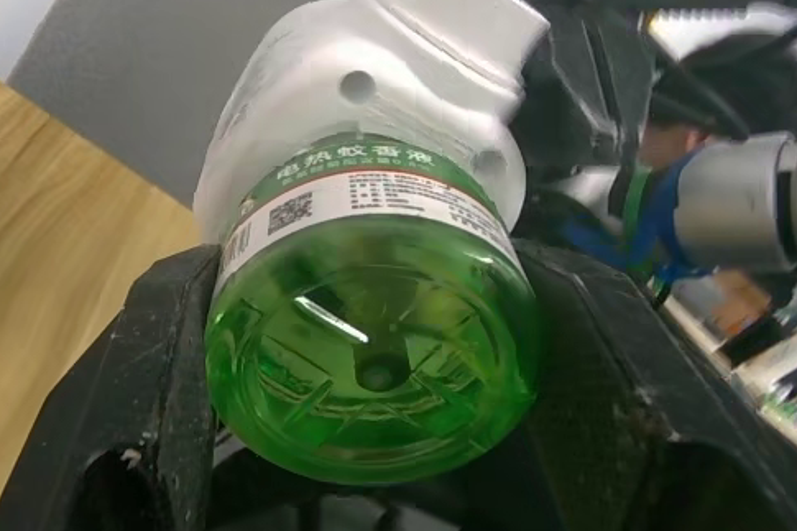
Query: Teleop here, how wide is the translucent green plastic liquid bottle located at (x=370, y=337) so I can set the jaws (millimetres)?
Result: Around 39 millimetres, I'd say.
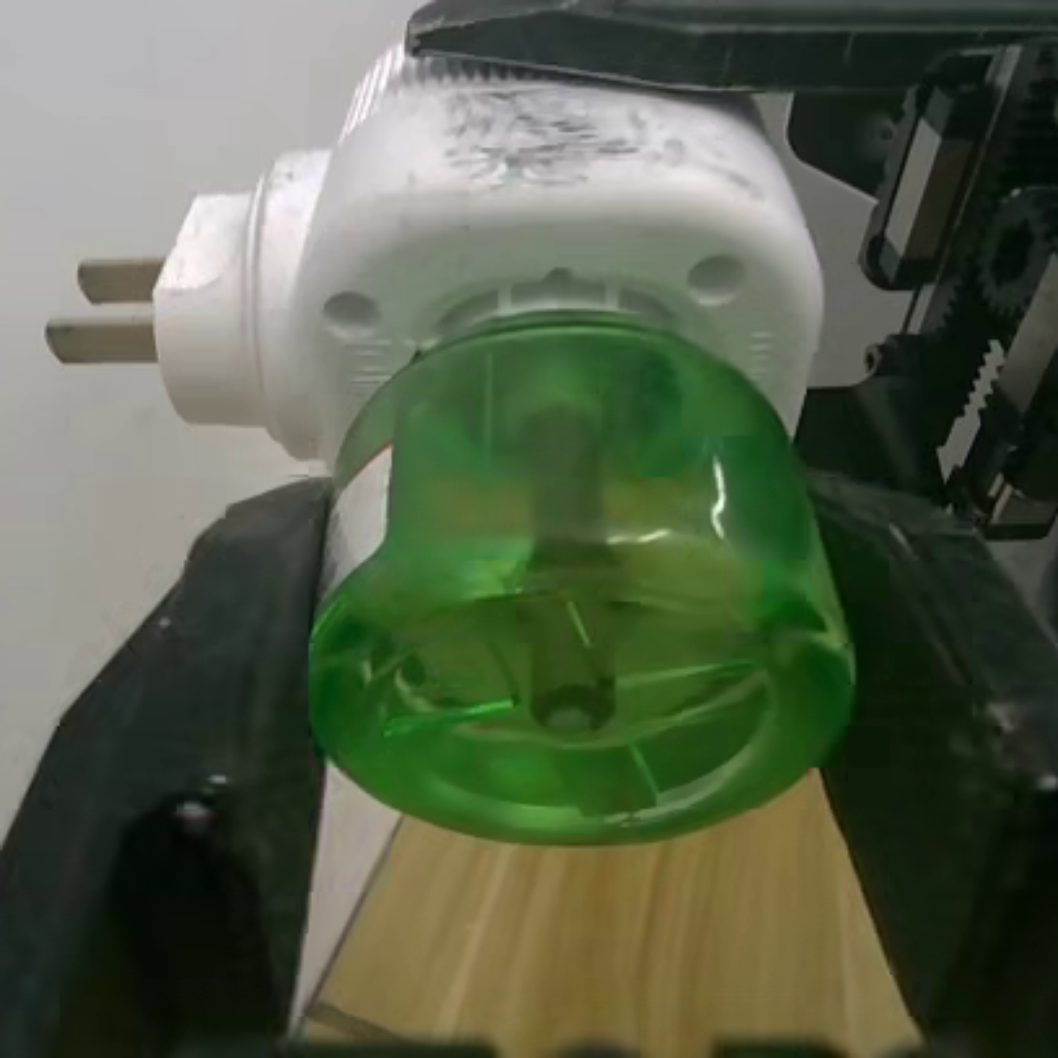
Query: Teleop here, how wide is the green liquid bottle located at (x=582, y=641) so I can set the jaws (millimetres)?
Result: Around 35 millimetres, I'd say.
